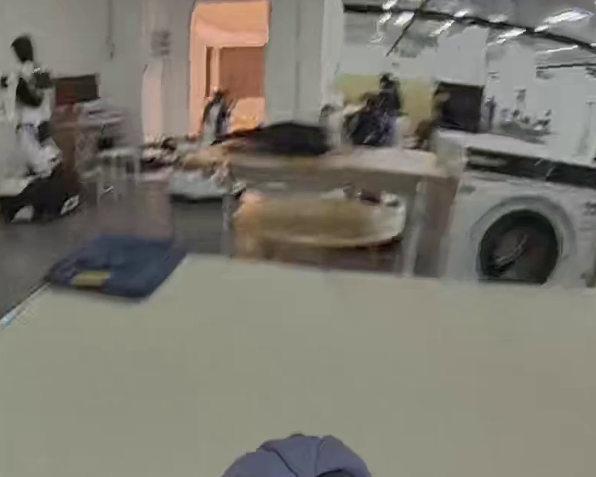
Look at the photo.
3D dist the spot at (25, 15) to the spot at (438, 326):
547 cm
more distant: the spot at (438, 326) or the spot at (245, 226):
the spot at (245, 226)
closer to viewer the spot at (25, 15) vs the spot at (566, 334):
the spot at (566, 334)
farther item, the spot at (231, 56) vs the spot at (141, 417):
the spot at (231, 56)
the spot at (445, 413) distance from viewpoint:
54 cm
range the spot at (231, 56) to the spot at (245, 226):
509 cm
